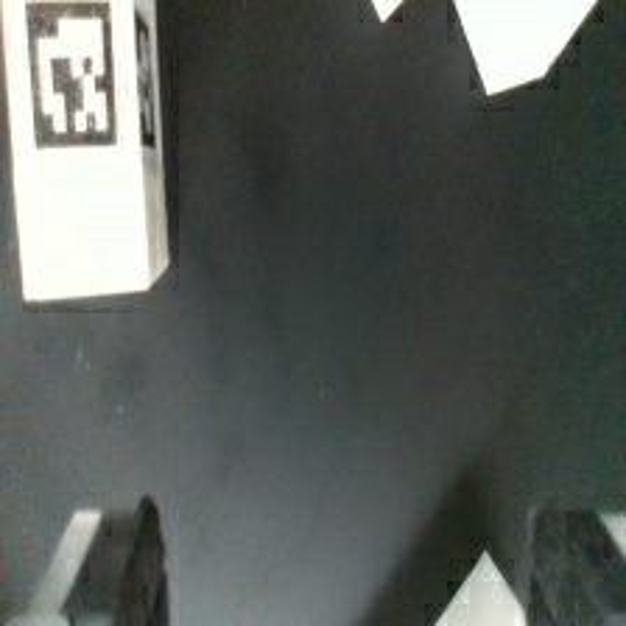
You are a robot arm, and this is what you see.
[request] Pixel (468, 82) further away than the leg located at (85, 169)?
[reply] yes
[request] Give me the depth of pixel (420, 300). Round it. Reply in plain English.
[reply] As far as I can tell, pixel (420, 300) is 16 centimetres from the camera.
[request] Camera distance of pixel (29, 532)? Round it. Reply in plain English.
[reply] The estimated depth of pixel (29, 532) from the camera is 14 centimetres.
